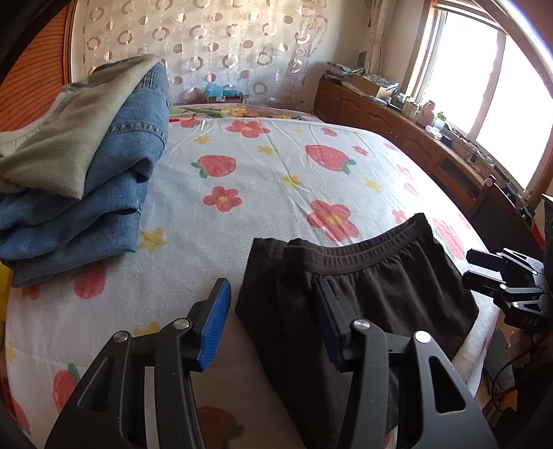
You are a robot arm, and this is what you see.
<question>how much deeper in the frame is point <267, 385> than point <391, 350></question>
<answer>38 mm.</answer>
